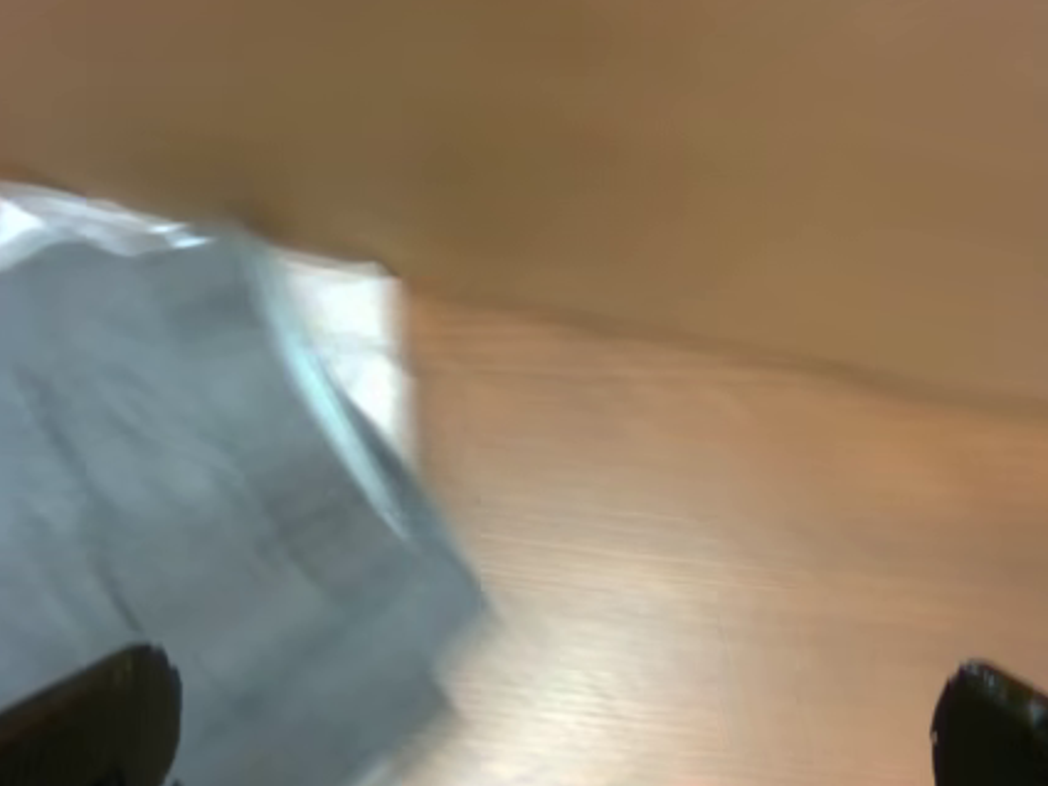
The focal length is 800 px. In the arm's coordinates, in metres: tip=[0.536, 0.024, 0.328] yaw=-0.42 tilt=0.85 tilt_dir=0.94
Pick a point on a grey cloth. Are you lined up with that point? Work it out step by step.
Grey cloth: pixel (80, 474)
Spot straight below the gripper: (408, 706)
Offset right in the picture ≈ -0.150 m
Offset up in the picture ≈ 0.093 m
Picture right, in the arm's axes = (cos(yaw), sin(yaw)) = (cos(-0.42), sin(-0.42)) = (0.913, -0.408)
Picture up, in the arm's axes = (-sin(yaw), cos(yaw)) = (0.408, 0.913)
Move = offset right × picture right + offset up × picture up = -0.150 × (0.913, -0.408) + 0.093 × (0.408, 0.913) = (-0.099, 0.146) m
Target = tip + move = (0.536, 0.024) + (-0.099, 0.146) = (0.437, 0.170) m
Length of the move = √((-0.099)² + 0.146²) = 0.176 m
Lined up (within 0.02 m)? 0.176 ≥ 0.02, so no
